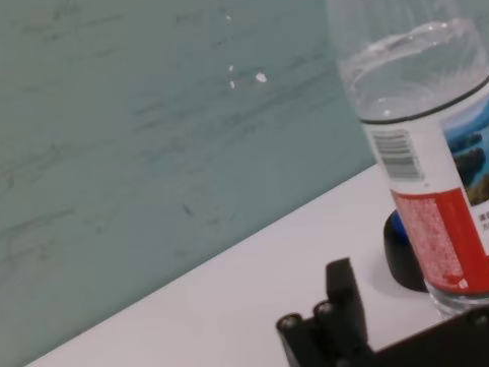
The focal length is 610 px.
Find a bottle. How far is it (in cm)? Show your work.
Pixel: (420, 84)
Edges: (356, 113), (488, 62)
Size in pixels = √((488 − 356)² + (113 − 62)²) = 142 px
Actual size ≈ 6.1 cm
Distance = focal length × actual size ÷ size in pixels = 610 × 6.1 ÷ 142 = 26.2 cm
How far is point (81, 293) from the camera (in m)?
0.495
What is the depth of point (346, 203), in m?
0.536
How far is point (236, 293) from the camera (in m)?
0.459
